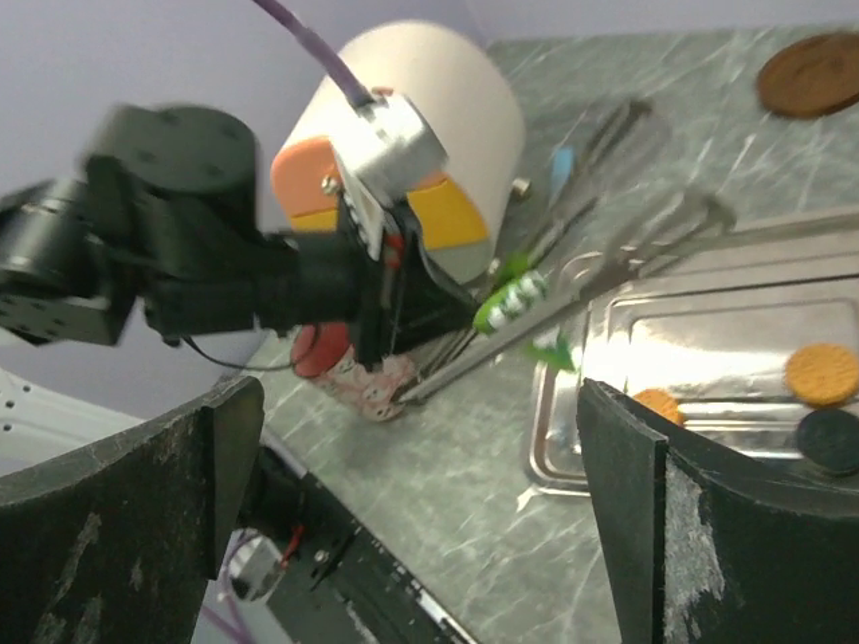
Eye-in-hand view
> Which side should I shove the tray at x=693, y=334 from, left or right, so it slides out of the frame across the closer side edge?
left
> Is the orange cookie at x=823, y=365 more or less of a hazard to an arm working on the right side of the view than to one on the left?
more
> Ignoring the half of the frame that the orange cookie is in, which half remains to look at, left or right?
left
